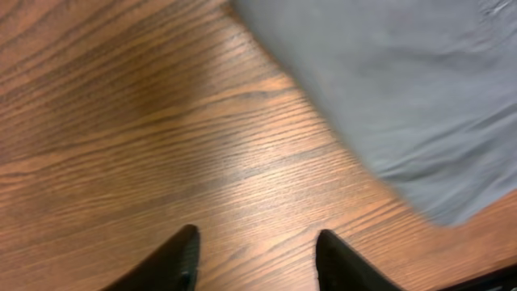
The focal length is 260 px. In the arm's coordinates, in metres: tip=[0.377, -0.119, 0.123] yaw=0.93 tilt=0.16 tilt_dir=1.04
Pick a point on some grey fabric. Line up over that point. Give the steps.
Grey fabric: at (401, 65)
Going straight down, the gripper lands at: (232, 120)
Offset right in the image ≈ 0.139 m
Offset up in the image ≈ 0.041 m
Image right, in the arm's axes = (cos(yaw), sin(yaw)) = (cos(0.93), sin(0.93)) = (0.598, 0.802)
Image up, in the arm's axes = (-sin(yaw), cos(yaw)) = (-0.802, 0.598)
Move = offset right * image right + offset up * image up = 0.139 * (0.598, 0.802) + 0.041 * (-0.802, 0.598) = (0.050, 0.136) m
Target = tip + move = (0.377, -0.119) + (0.050, 0.136) = (0.427, 0.017) m
Distance to move = sqrt(0.050^2 + 0.136^2) = 0.145 m
Lined up to begin with (within 0.02 m)? 0.145 >= 0.02, so no
